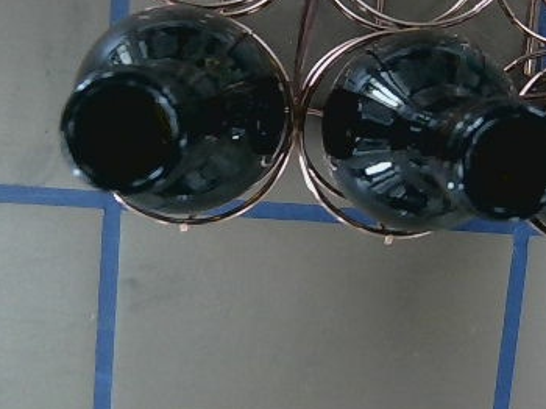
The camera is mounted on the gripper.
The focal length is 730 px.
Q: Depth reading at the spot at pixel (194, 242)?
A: The distance from the camera to the spot at pixel (194, 242) comes out to 42.1 cm.
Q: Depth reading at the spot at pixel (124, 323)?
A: The distance from the camera to the spot at pixel (124, 323) comes out to 43.1 cm.
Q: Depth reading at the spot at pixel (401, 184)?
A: The distance from the camera to the spot at pixel (401, 184) comes out to 23.8 cm.
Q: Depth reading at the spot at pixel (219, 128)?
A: The distance from the camera to the spot at pixel (219, 128) comes out to 18.2 cm.
